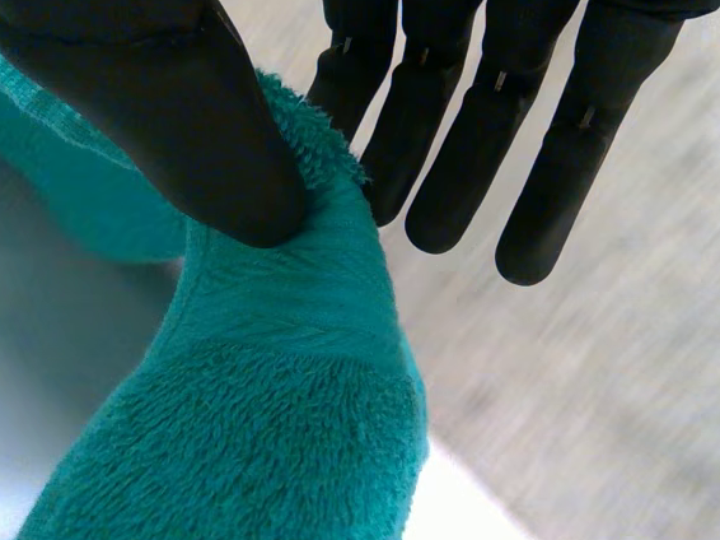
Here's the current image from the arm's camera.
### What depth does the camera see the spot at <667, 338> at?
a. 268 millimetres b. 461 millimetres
b. 461 millimetres

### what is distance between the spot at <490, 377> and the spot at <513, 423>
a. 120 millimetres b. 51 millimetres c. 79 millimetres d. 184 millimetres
b. 51 millimetres

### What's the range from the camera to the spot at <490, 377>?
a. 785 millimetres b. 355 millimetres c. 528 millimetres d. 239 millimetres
c. 528 millimetres

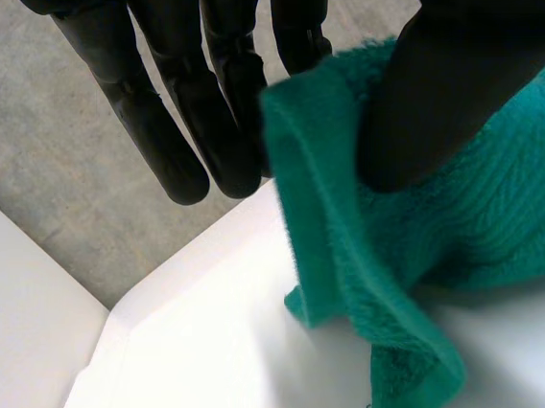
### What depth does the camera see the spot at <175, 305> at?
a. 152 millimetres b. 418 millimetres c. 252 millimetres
b. 418 millimetres

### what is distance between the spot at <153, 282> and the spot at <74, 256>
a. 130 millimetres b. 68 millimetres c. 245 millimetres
a. 130 millimetres

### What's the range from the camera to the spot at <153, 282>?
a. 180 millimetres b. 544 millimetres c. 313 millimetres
b. 544 millimetres

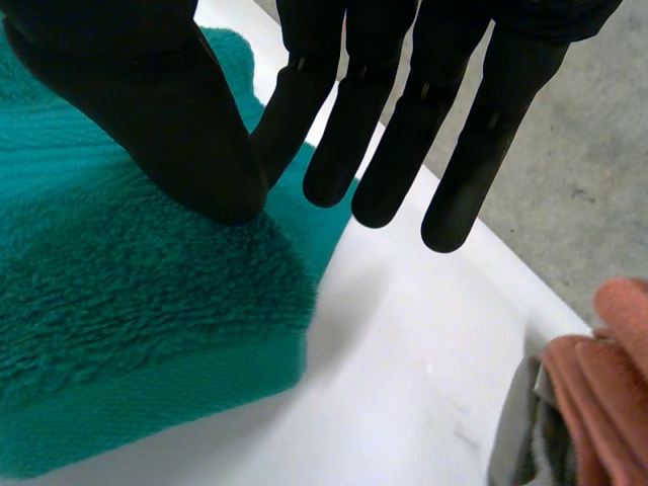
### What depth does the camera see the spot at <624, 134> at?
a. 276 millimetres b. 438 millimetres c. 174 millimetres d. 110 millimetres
b. 438 millimetres

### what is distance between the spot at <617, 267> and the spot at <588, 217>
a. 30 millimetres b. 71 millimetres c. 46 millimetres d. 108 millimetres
b. 71 millimetres

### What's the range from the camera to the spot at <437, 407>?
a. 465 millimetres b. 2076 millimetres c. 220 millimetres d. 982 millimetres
c. 220 millimetres

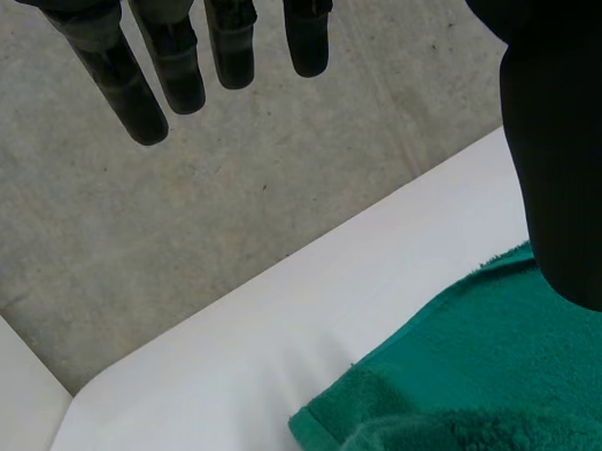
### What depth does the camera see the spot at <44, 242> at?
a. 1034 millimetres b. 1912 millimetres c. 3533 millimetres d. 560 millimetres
d. 560 millimetres

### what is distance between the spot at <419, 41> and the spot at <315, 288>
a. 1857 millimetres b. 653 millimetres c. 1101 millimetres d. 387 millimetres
d. 387 millimetres

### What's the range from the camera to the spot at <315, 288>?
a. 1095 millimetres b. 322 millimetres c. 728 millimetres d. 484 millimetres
d. 484 millimetres

